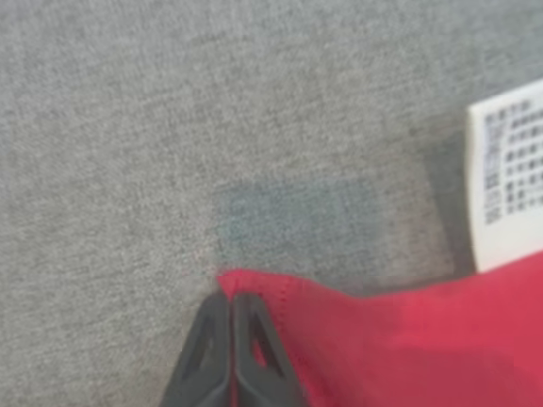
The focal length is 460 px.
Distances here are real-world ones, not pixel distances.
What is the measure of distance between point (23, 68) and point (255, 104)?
0.054 m

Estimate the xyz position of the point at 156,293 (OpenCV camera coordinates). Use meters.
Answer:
(-0.025, 0.019, 0.097)

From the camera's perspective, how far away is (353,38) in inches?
4.30

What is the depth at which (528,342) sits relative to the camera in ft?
0.328

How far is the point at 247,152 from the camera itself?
0.339 ft

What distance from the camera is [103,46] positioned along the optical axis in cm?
10.8

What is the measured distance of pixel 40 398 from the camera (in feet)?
0.301

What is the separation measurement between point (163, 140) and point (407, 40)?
5.8 centimetres

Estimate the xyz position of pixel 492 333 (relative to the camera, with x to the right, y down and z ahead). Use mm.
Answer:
(48, 29, 100)

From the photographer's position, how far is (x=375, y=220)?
0.101 m

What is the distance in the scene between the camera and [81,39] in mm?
108

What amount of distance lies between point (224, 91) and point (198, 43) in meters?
0.013

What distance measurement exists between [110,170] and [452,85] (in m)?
0.077

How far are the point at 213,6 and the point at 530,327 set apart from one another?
0.328ft

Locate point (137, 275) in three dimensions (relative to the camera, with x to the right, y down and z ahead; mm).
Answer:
(-29, 16, 98)

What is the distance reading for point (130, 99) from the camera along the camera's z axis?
0.105 metres

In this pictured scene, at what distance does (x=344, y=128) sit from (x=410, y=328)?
0.150 feet

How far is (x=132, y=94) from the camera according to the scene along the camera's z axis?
0.345ft
